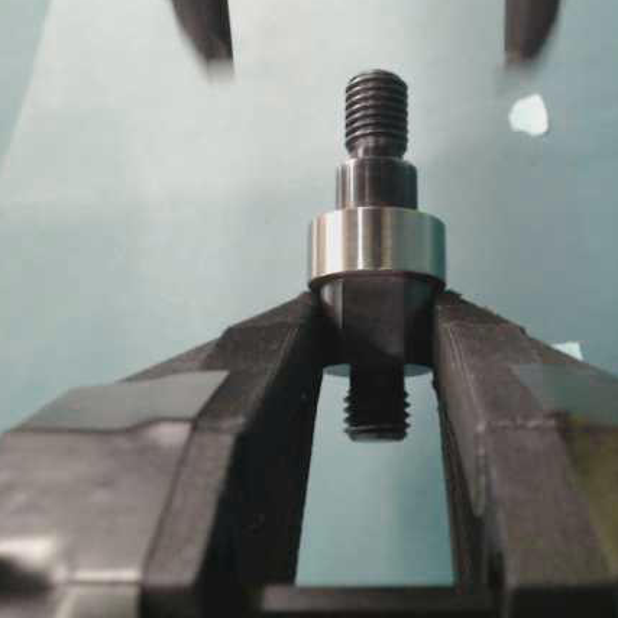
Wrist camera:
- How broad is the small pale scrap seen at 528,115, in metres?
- 0.012 metres
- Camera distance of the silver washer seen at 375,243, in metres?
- 0.154 metres
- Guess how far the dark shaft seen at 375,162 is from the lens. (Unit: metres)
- 0.159 metres
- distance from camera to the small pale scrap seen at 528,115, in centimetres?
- 28.4 centimetres
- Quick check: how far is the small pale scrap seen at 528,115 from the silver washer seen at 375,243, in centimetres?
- 14.5 centimetres
